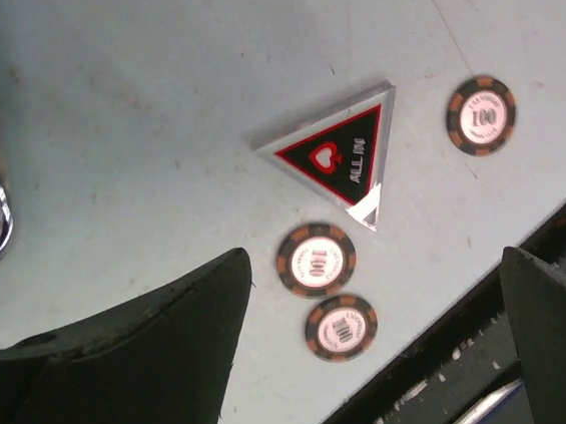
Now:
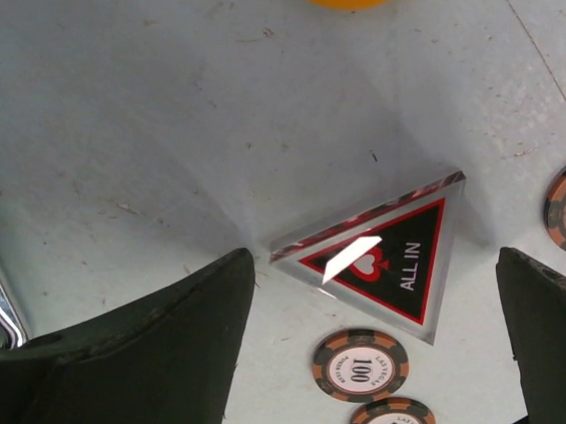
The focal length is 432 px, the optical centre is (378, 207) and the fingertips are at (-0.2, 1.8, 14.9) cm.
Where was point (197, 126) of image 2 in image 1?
[204, 36]
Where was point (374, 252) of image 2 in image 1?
[331, 147]
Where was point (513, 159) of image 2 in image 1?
[424, 80]
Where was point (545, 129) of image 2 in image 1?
[443, 59]
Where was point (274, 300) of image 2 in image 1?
[251, 195]
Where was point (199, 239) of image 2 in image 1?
[193, 134]
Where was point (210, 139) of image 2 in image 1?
[213, 48]
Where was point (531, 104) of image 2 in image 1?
[434, 41]
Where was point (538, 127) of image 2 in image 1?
[439, 57]
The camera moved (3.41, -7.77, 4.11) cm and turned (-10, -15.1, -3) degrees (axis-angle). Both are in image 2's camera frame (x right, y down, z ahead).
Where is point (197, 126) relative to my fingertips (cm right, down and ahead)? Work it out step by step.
In image 1: (204, 36)
Lens distortion: small
Corrected for the turn = (204, 36) rotated by (10, 15.1, 3) degrees = (328, -50)
Shift in y = -50 - 126 = -176 px
Pixels from centre = -50 - 207 = -257 px
Depth = (focal length * move down - pixels from centre * move ahead) / shift = (432 * (-7.77) - (-257) * 4.11) / (-176) = (-3356.64 - (-1056.27)) / (-176) = -2300.37 / (-176) = 13.1 cm
Right of the camera = (x - centre x) * depth / focal length = (197 - 378) * 13.1 / 432 = -5.5 cm
Down from the camera = (y - centre y) * depth / focal length = (126 - 207) * 13.1 / 432 = -2.5 cm
Offset = (right, down, depth) - fingertips = (-5.5, -2.5, 13.1) - (-0.2, 1.8, 14.9) = (-5.3, -4.3, -1.8) cm
Between the fingers? no
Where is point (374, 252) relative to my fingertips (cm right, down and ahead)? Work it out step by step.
In image 1: (331, 147)
Lens distortion: small
Corrected for the turn = (331, 147) rotated by (10, 15.1, 3) degrees = (452, 67)
Shift in y = 67 - 252 = -185 px
Pixels from centre = 67 - 207 = -140 px
Depth = (focal length * move down - pixels from centre * move ahead) / shift = (432 * (-7.77) - (-140) * 4.11) / (-185) = (-3356.64 - (-575.4)) / (-185) = -2781.24 / (-185) = 15.0 cm
Right of the camera = (x - centre x) * depth / focal length = (374 - 378) * 15.0 / 432 = -0.1 cm
Down from the camera = (y - centre y) * depth / focal length = (252 - 207) * 15.0 / 432 = 1.6 cm
Offset = (right, down, depth) - fingertips = (-0.1, 1.6, 15.0) - (-0.2, 1.8, 14.9) = (0.1, -0.2, 0.1) cm
Between the fingers? yes
